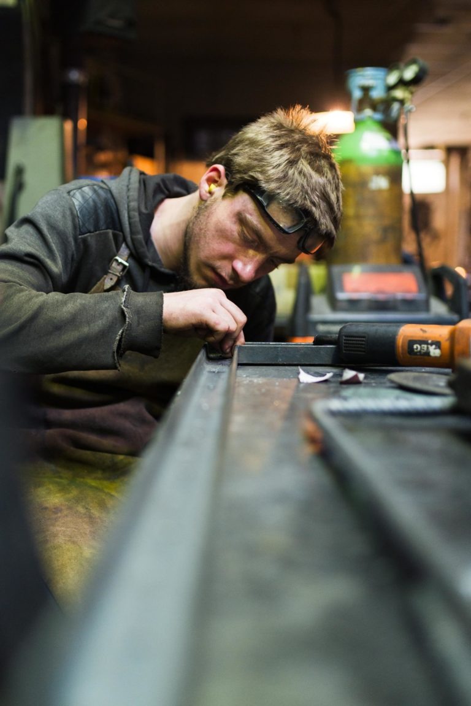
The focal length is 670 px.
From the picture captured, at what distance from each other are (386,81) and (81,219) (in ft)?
5.64

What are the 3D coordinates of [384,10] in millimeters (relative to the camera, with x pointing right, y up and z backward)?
(1312, 3012, -5895)

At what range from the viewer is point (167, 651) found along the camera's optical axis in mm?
287

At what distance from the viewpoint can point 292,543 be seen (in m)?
0.39

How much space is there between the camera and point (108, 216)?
155 centimetres

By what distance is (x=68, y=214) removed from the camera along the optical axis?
1.45m

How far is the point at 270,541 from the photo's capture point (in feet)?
1.29

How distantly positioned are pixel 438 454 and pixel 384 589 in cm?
23

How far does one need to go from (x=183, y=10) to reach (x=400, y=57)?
2597mm

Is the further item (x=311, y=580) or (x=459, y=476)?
(x=459, y=476)

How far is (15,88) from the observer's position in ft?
11.9

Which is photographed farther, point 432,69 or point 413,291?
point 432,69

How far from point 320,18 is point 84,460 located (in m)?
5.74

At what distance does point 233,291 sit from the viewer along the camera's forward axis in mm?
1771

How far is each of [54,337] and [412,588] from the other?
3.20 feet

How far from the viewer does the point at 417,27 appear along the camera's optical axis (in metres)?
6.25

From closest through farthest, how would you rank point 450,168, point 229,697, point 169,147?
point 229,697 < point 169,147 < point 450,168

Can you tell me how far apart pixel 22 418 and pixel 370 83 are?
212 centimetres

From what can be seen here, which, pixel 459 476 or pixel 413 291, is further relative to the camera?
pixel 413 291

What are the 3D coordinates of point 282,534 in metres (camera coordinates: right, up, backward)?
(0.03, -0.11, -0.40)

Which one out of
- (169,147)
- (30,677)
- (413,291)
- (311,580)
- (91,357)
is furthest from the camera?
(169,147)

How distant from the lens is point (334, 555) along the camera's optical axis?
1.25 ft

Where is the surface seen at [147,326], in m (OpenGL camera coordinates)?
(-0.16, 0.05, -1.23)
